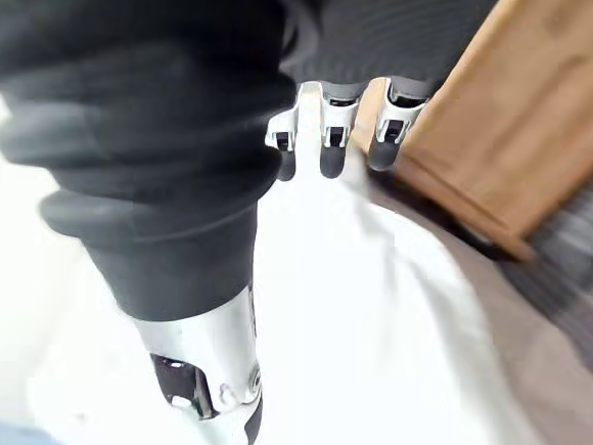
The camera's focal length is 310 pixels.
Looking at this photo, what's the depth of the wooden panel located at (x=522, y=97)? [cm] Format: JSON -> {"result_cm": 48.4}
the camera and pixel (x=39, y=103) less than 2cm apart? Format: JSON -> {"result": false}
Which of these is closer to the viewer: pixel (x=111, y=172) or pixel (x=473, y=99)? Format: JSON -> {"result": "pixel (x=111, y=172)"}
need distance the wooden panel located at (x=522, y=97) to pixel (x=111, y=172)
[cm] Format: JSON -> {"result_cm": 59.9}
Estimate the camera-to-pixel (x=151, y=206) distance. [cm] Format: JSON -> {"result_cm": 5.5}
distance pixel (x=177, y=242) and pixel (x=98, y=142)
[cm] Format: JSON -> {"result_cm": 2.2}
